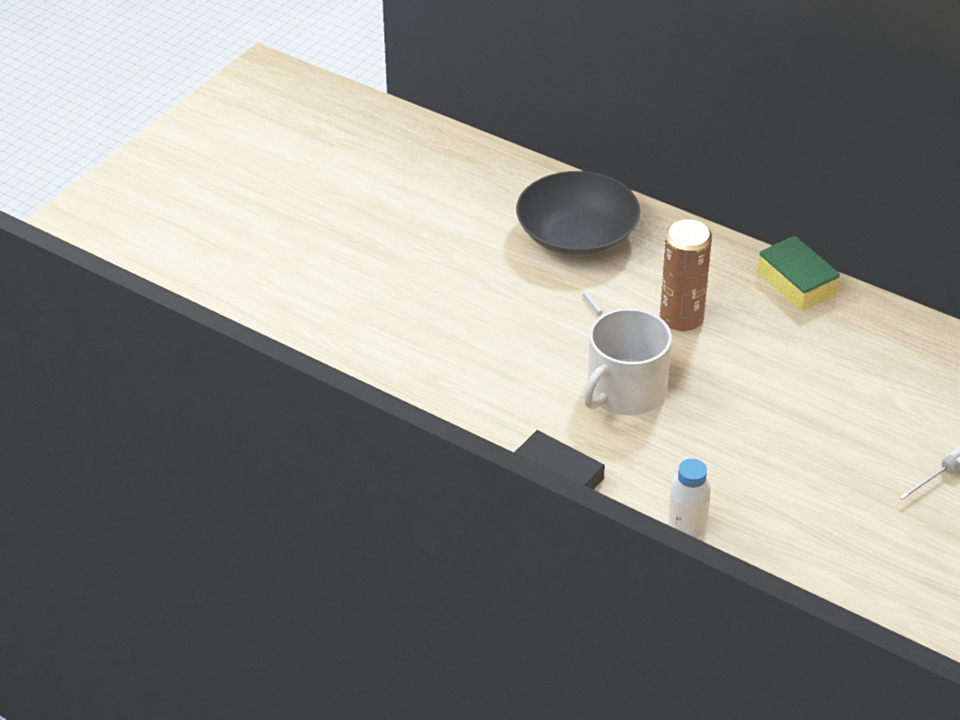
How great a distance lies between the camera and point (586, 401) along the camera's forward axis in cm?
217.3

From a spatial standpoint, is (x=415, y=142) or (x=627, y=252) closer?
(x=627, y=252)

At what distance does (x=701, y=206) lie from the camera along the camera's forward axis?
114.00 inches

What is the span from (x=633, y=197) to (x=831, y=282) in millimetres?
272

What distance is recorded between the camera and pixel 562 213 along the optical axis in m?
2.47

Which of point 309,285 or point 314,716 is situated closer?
point 314,716

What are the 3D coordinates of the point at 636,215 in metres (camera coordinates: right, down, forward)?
(0.193, -0.178, 2.413)

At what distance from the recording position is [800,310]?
233.8 centimetres

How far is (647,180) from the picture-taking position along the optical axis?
2.93m

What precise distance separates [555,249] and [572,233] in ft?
0.25

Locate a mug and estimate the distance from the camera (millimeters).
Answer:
(628, 345), 2261 millimeters

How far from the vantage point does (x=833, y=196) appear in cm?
274.0

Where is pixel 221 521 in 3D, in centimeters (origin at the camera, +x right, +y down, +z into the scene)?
(-26.4, 16.5, 199.7)

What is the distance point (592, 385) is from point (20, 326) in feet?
2.03

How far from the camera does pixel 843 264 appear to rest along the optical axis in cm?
280.4

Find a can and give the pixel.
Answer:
(685, 275)

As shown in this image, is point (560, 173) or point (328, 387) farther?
point (560, 173)

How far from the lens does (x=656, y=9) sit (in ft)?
8.93

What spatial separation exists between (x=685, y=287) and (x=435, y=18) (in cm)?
89.3
